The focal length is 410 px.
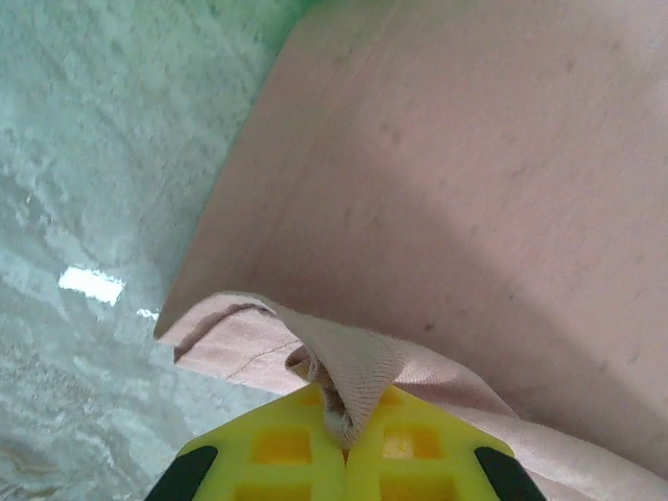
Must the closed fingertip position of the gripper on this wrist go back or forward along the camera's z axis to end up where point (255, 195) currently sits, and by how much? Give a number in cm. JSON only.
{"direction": "forward", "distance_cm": 5.8}

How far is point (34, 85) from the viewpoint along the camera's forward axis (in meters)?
0.12

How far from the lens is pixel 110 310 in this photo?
0.505 feet

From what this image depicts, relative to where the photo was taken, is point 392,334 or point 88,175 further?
point 392,334

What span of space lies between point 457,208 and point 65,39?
0.489ft

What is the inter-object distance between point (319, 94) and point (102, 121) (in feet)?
0.24

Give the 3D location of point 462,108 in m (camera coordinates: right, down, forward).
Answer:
(0.048, -0.055, 0.158)

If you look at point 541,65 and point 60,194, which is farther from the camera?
point 541,65

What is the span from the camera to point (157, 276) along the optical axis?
6.05 inches

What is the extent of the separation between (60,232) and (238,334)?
0.234ft

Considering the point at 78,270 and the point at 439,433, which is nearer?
the point at 439,433

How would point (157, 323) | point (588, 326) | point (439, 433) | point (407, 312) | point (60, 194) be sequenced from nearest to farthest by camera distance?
point (439, 433) → point (60, 194) → point (157, 323) → point (407, 312) → point (588, 326)

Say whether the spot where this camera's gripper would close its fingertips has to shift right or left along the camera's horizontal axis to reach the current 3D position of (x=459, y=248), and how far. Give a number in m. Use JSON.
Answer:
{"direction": "right", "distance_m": 0.051}

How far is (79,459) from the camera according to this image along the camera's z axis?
172 millimetres

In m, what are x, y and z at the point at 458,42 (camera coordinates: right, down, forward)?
(0.044, -0.077, 0.149)

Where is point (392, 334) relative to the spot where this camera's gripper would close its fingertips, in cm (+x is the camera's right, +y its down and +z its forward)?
(2.3, 0.3, 9.2)

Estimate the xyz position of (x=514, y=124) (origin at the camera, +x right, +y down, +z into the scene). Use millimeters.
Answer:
(71, -51, 165)

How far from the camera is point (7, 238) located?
0.14 m

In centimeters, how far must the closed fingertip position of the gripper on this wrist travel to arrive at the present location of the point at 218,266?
8.4

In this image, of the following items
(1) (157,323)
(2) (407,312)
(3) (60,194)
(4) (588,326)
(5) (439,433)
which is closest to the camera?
(5) (439,433)

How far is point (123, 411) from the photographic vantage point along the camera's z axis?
0.556 feet

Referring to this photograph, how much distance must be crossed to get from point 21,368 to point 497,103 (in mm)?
210

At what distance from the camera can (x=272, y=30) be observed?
135 millimetres

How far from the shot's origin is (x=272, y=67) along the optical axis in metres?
0.14

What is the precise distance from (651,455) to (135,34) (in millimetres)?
360

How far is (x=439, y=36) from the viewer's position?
0.15 meters

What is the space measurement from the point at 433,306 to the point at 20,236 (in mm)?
162
